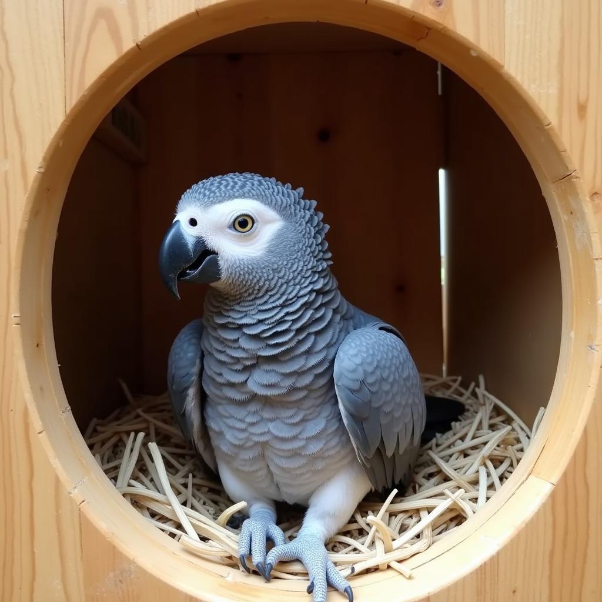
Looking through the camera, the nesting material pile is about 39.9 centimeters away.
